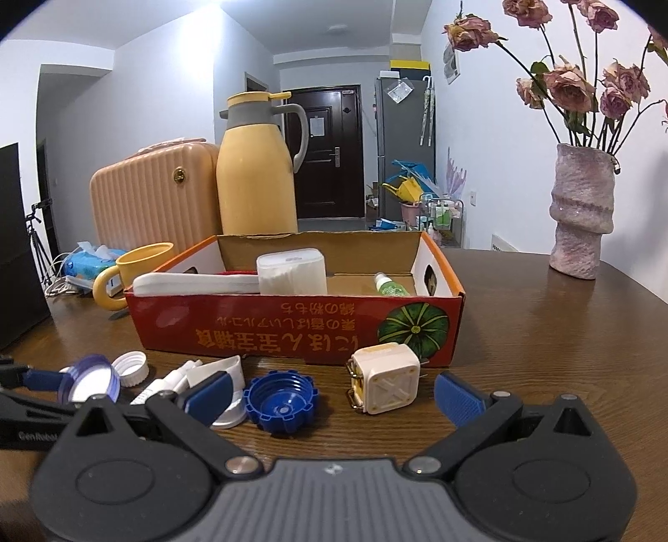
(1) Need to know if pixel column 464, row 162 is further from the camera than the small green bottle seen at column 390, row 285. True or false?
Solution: True
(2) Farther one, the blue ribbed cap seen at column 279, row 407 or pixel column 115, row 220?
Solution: Pixel column 115, row 220 is further.
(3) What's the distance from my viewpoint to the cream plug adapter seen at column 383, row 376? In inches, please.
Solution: 8.0 in from the camera.
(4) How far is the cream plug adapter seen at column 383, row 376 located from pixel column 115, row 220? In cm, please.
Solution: Around 60.8 cm, point to point.
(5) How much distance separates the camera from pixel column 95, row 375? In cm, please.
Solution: I'd say 20.9 cm.
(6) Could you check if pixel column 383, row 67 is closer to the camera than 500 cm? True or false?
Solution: True
